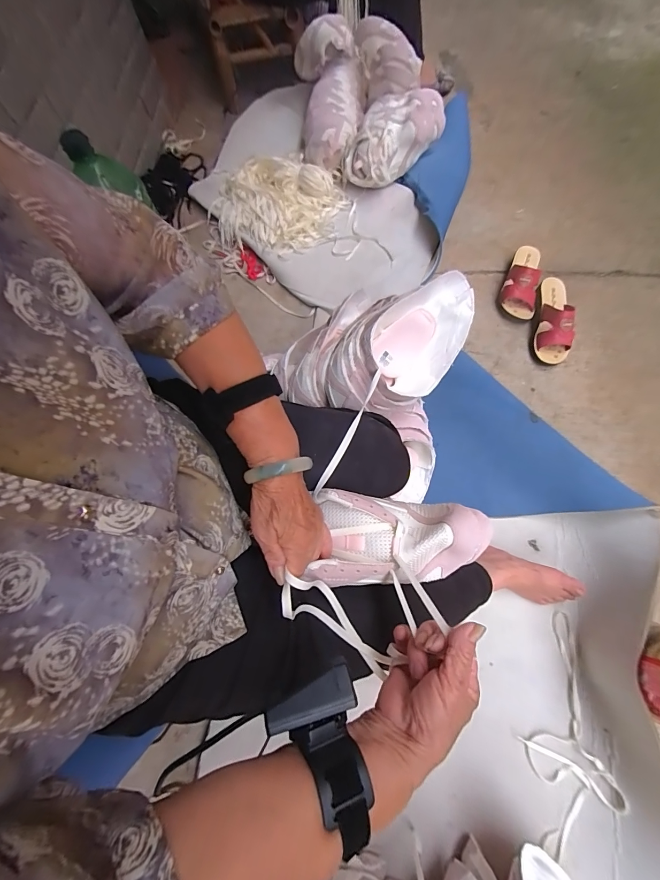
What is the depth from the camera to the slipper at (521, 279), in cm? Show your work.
Edges: (526, 245), (514, 319)
Real size across the view ≈ 19.2 cm
Size in pixels = √((526 − 514)² + (319 − 245)²) = 75 px
Focal length ≈ 350 px
Depth = focal length × real size / size in pixels = 350 × 19.2 / 75 = 89.6 cm
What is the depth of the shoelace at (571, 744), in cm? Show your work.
Edges: (552, 623), (617, 839)
Real size across the view ≈ 40.2 cm
Size in pixels = √((617 − 552)² + (839 − 623)²) = 226 px
Depth = focal length × real size / size in pixels = 350 × 40.2 / 226 = 62.3 cm
